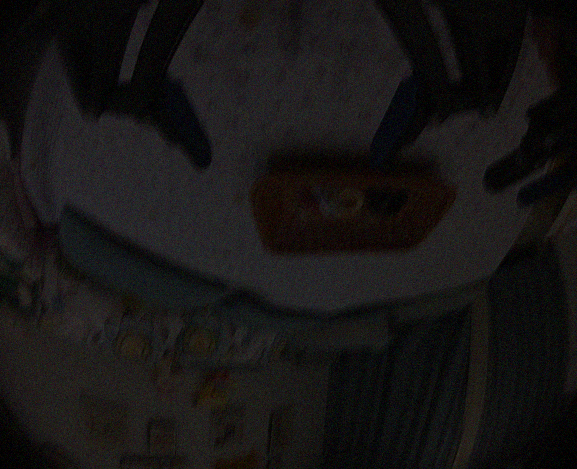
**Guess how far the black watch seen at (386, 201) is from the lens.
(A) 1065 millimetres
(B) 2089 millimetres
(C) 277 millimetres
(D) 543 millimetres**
(C)

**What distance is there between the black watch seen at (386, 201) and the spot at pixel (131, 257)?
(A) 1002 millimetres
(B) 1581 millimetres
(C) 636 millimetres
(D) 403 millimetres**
(C)

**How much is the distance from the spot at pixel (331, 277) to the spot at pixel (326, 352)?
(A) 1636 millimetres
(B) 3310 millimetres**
(A)

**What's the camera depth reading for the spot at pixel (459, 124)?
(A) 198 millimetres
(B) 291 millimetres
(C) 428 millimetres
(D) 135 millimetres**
(A)

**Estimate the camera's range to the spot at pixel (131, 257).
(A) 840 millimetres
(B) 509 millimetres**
(B)

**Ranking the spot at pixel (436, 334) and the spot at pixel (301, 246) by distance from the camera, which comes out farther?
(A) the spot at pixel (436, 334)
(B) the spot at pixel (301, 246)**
(A)

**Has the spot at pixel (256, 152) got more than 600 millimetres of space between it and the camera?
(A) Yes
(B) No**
(B)

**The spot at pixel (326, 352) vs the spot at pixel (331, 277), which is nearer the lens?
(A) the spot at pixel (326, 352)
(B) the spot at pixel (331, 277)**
(B)

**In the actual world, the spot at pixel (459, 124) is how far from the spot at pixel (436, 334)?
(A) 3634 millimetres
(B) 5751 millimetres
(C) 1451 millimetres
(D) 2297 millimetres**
(D)

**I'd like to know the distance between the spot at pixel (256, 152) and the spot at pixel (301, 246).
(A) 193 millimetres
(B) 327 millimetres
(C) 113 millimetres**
(A)

